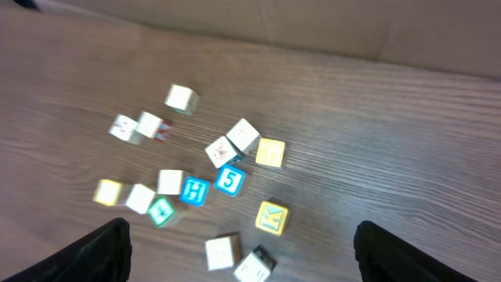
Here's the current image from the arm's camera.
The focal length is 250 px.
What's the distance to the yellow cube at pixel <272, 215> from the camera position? roughly 277 mm
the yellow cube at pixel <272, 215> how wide roughly 30 mm
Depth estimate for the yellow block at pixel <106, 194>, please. roughly 339 mm
